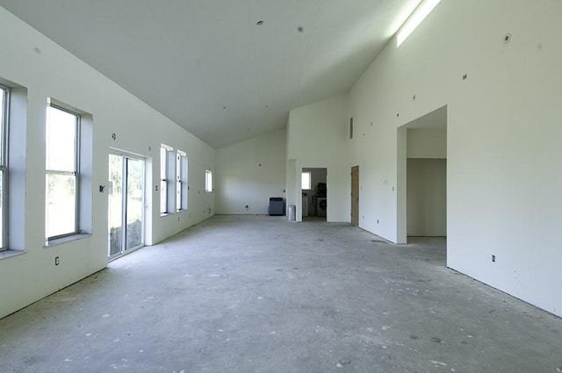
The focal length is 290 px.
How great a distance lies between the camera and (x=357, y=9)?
5070mm

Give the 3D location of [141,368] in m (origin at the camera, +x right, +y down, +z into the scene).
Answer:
(-0.96, 1.26, 1.99)

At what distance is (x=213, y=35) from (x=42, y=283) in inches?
152

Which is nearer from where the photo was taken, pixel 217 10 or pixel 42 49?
pixel 42 49

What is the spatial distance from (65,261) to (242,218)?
8.21 metres

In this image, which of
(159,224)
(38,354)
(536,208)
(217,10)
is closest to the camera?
(38,354)

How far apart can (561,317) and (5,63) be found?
5.89m

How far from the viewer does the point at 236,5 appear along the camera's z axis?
3.79m

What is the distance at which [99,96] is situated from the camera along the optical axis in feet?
14.0

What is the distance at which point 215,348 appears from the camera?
2.25m

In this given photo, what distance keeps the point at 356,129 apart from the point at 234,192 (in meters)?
6.60

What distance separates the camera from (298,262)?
492 centimetres

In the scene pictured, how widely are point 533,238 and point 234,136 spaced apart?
411 inches

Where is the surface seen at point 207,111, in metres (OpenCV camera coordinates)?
(-1.92, -1.98, 7.52)

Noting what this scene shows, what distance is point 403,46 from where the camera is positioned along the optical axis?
6.21 m

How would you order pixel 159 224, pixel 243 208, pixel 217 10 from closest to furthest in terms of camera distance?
pixel 217 10 → pixel 159 224 → pixel 243 208

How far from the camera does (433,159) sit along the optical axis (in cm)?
753

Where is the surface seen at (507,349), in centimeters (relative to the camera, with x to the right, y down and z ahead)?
(179, 129, 227)

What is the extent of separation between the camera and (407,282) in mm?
3914

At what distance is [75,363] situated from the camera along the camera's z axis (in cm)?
204

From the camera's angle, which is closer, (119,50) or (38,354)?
(38,354)

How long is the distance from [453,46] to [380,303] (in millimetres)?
4035

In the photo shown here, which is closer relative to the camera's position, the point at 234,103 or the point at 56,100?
the point at 56,100
